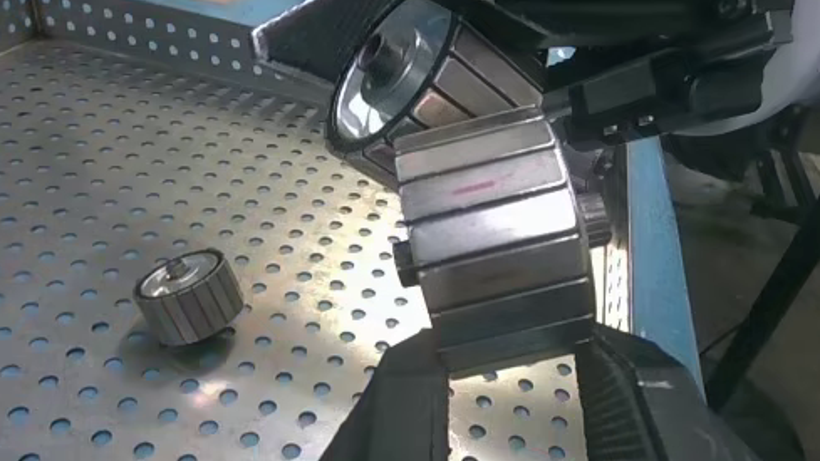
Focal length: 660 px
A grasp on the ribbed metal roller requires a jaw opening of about 3 centimetres.
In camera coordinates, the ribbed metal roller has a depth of 9 centimetres.
